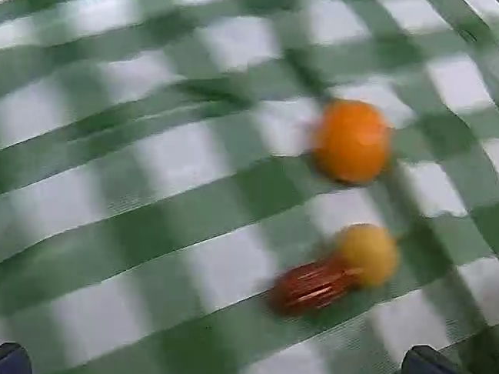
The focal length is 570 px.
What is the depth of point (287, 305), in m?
0.229
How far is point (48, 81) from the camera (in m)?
0.283
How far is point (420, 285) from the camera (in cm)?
23.9
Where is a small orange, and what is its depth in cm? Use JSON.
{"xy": [354, 133], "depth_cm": 25.7}
